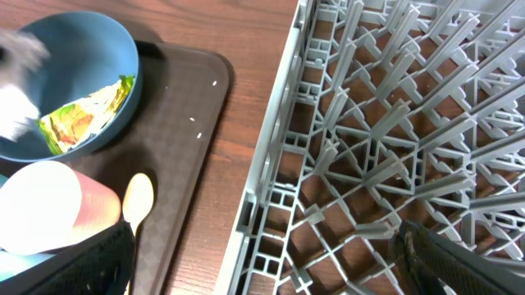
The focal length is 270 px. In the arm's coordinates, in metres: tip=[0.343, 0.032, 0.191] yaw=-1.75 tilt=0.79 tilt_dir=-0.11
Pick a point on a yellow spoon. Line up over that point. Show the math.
Yellow spoon: pixel (137, 205)
Spot straight below the gripper: (273, 246)
Offset right in the picture ≈ -0.150 m
Offset up in the picture ≈ 0.041 m
Picture right, in the arm's axes = (cos(yaw), sin(yaw)) = (cos(-1.75), sin(-1.75)) = (-0.178, -0.984)
Picture up, in the arm's axes = (-sin(yaw), cos(yaw)) = (0.984, -0.178)
Move = offset right * picture right + offset up * picture up = -0.150 * (-0.178, -0.984) + 0.041 * (0.984, -0.178) = (0.067, 0.140) m
New position = tip + move = (0.343, 0.032) + (0.067, 0.140) = (0.410, 0.172) m
Length of the move = sqrt(0.067^2 + 0.140^2) = 0.155 m
Lined up before moving (within 0.02 m)? 0.155 >= 0.02, so no
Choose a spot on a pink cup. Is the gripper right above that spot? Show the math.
Pink cup: pixel (59, 207)
Spot straight below the gripper: (273, 246)
Offset right in the picture ≈ -0.176 m
Offset up in the picture ≈ 0.028 m
Picture right, in the arm's axes = (cos(yaw), sin(yaw)) = (cos(-1.75), sin(-1.75)) = (-0.178, -0.984)
Picture up, in the arm's axes = (-sin(yaw), cos(yaw)) = (0.984, -0.178)
Move = offset right * picture right + offset up * picture up = -0.176 * (-0.178, -0.984) + 0.028 * (0.984, -0.178) = (0.059, 0.168) m
New position = tip + move = (0.343, 0.032) + (0.059, 0.168) = (0.402, 0.200) m
Length of the move = sqrt(0.059^2 + 0.168^2) = 0.178 m
Lined up (within 0.02 m)? 0.178 >= 0.02, so no
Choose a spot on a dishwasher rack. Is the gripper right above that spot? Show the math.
Dishwasher rack: pixel (369, 118)
Spot straight below the gripper: (273, 246)
Offset right in the picture ≈ 0.114 m
Offset up in the picture ≈ 0.142 m
Picture right, in the arm's axes = (cos(yaw), sin(yaw)) = (cos(-1.75), sin(-1.75)) = (-0.178, -0.984)
Picture up, in the arm's axes = (-sin(yaw), cos(yaw)) = (0.984, -0.178)
Move = offset right * picture right + offset up * picture up = 0.114 * (-0.178, -0.984) + 0.142 * (0.984, -0.178) = (0.119, -0.137) m
New position = tip + move = (0.343, 0.032) + (0.119, -0.137) = (0.462, -0.105) m
Length of the move = sqrt(0.119^2 + (-0.137)^2) = 0.181 m
Lined up (within 0.02 m)? 0.181 >= 0.02, so no
